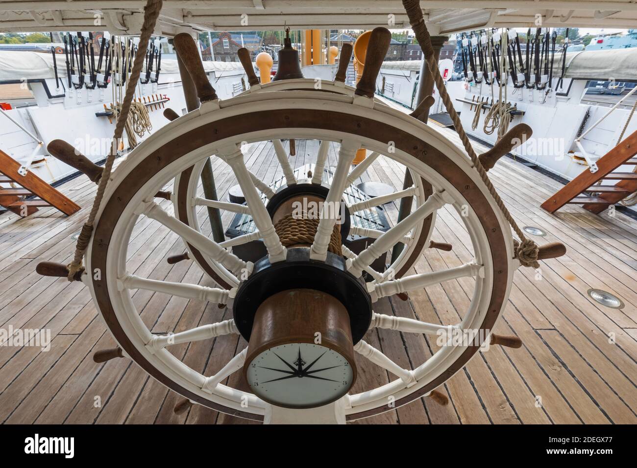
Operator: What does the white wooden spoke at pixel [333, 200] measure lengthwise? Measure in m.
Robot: 0.39
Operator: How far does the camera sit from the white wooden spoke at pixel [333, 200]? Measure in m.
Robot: 1.34
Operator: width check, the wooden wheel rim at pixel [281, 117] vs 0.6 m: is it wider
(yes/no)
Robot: Yes.
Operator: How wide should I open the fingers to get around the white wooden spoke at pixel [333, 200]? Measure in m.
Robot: 0.05
